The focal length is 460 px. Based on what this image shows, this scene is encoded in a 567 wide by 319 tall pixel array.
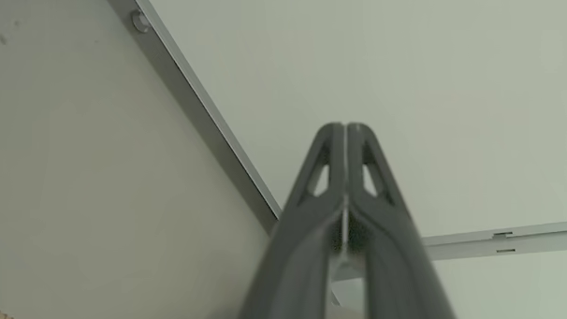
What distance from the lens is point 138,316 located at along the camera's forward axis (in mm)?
684

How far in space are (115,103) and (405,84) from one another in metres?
0.434

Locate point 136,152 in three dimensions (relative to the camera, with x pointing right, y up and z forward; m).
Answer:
(-0.222, 0.012, 0.720)

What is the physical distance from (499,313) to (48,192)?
923mm

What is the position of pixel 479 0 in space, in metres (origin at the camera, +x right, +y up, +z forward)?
(0.253, 0.205, 0.548)

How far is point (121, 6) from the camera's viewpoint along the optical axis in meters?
0.730

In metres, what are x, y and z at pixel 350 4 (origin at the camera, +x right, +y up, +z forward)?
(0.091, 0.211, 0.594)

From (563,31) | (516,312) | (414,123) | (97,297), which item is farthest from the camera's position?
(516,312)

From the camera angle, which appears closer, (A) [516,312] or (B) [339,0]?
(B) [339,0]

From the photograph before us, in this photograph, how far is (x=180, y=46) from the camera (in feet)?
2.329

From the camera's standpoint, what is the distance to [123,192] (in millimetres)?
692

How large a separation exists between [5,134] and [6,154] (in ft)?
0.079

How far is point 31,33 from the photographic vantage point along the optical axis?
1.928ft

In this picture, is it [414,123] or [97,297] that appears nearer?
[97,297]

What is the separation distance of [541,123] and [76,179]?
66.5cm

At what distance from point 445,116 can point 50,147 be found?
551mm

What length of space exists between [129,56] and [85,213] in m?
0.258

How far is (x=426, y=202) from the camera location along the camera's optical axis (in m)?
0.822

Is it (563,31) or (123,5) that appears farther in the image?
(123,5)

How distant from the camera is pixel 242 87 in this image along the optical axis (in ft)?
2.414

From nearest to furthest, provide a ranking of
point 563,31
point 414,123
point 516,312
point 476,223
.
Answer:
point 563,31
point 414,123
point 476,223
point 516,312

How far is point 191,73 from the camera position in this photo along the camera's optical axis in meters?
0.741

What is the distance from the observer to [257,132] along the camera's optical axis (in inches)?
31.29
